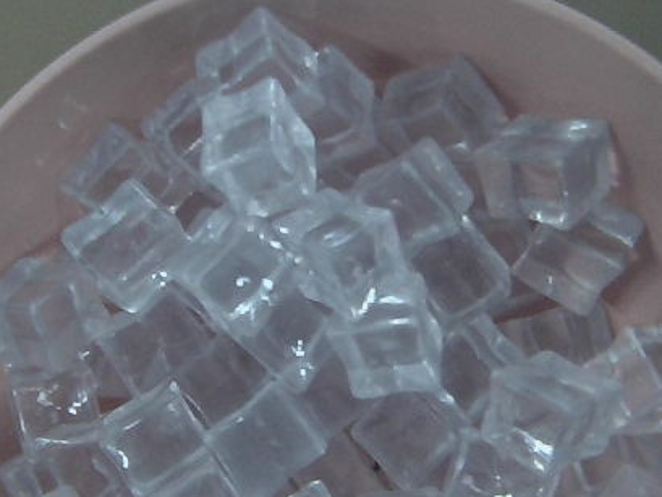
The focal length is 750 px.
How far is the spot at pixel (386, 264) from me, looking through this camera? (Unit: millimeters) It's 185 millimeters away.
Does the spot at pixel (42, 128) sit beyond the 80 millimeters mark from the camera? Yes
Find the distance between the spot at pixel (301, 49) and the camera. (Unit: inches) Depth: 7.2 inches.
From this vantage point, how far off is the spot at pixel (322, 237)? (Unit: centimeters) Looks like 18.4 centimeters.
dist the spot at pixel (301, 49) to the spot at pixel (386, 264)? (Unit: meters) Roughly 0.056 meters in a straight line.
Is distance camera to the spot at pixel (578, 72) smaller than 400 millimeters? Yes
